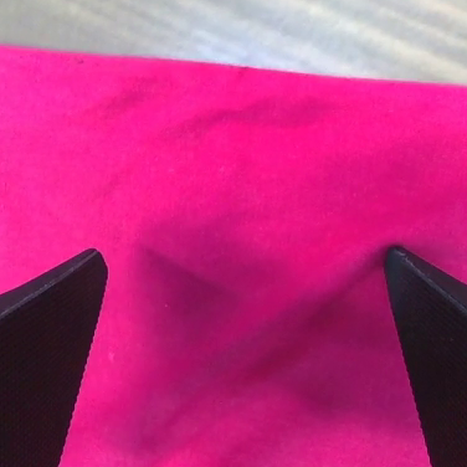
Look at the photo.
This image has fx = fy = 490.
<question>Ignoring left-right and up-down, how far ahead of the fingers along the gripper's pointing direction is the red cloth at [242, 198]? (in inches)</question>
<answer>0.8 in</answer>
